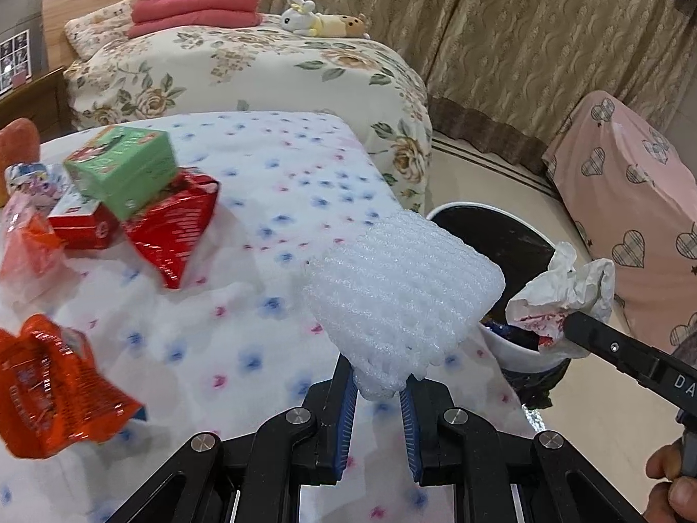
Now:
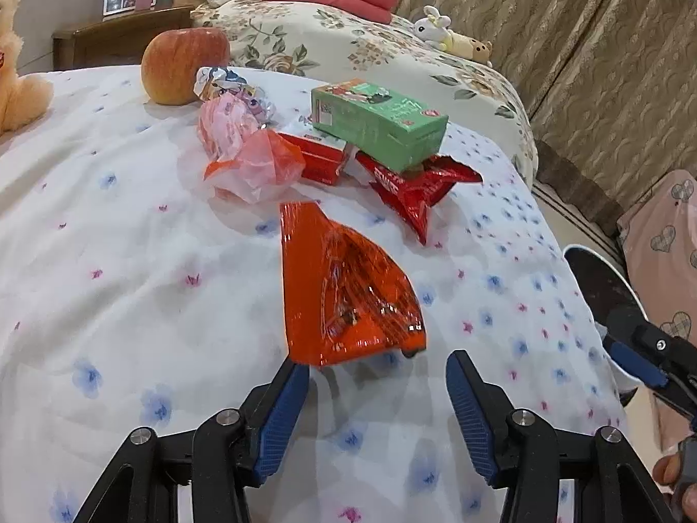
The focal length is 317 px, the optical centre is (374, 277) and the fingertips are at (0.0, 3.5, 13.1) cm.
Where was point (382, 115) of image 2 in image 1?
[91, 170]
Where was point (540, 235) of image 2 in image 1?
[372, 212]
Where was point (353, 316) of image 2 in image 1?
[56, 409]
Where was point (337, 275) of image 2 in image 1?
[28, 377]
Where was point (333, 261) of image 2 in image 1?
[17, 368]
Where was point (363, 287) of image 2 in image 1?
[55, 383]
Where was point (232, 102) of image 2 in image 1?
[16, 201]
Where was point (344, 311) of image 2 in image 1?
[51, 405]
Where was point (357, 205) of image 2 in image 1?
[119, 264]
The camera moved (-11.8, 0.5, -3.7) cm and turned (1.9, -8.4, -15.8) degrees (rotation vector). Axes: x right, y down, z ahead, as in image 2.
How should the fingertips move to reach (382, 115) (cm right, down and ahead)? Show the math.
Match in image 1: (91, 170)
Lens distortion: too large to triangulate
Depth ≈ 17.0 cm
Right of the camera ≈ 0.5 cm
Down from the camera ≈ -9.6 cm
From the fingertips = (right, down, depth) - fingertips = (0.5, -9.6, 17.0) - (0.0, 3.5, 13.1) = (0.5, -13.1, 3.9) cm
Between the fingers? no
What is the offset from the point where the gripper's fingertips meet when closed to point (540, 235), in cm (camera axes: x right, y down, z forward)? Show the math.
Match in image 1: (372, 212)
Lens distortion: too large to triangulate
Depth ≈ 28.5 cm
Right of the camera ≈ 16.6 cm
Down from the camera ≈ -4.2 cm
From the fingertips = (right, down, depth) - fingertips = (16.6, -4.2, 28.5) - (0.0, 3.5, 13.1) = (16.6, -7.7, 15.4) cm
Between the fingers? no
